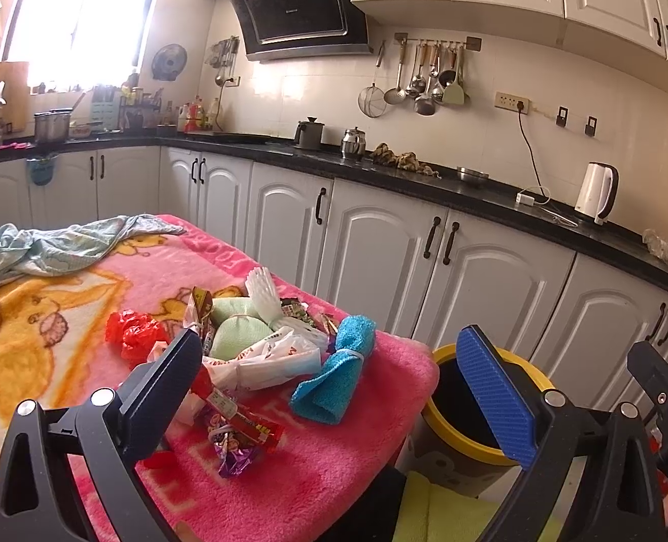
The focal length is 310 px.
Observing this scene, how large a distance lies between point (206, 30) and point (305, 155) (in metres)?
1.906

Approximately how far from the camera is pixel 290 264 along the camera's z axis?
1.212 meters

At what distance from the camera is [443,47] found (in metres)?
1.110

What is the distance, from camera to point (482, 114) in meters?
1.134

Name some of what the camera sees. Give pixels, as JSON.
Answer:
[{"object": "pale blue cloth", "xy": [21, 251]}]

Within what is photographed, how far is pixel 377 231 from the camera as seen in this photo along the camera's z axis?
0.969 m

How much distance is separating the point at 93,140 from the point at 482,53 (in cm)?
199.0

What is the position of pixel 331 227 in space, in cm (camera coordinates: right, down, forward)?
(-0.9, -14.7, 106.0)

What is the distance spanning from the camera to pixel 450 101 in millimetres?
1127

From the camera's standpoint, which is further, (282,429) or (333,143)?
(333,143)

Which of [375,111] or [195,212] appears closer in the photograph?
[375,111]

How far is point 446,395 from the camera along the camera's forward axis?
54.9 cm

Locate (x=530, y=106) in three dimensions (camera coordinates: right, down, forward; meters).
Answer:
(0.853, -0.684, 1.004)

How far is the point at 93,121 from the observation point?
143.9cm

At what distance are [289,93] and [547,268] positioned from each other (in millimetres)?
1641

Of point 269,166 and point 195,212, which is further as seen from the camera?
point 195,212

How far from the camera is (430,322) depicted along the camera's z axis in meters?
0.953

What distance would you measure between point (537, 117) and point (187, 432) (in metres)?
1.489
